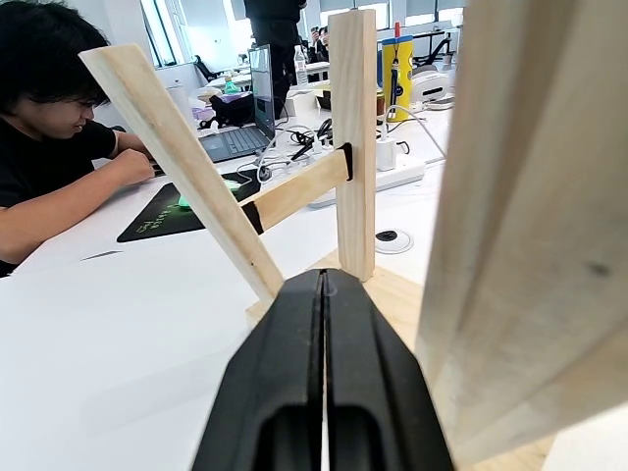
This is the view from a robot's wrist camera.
Please tell me whether pixel (406, 244) or pixel (221, 202) is farther from the camera. pixel (406, 244)
How far into the scene is pixel (201, 445), counting from the camera, in inches? Just the number. 2.0
Check which of pixel (79, 26) and pixel (78, 431) is farther from the camera. pixel (79, 26)
I'm trying to figure out if pixel (235, 162) or pixel (256, 257) is closer to the camera. Which? pixel (256, 257)
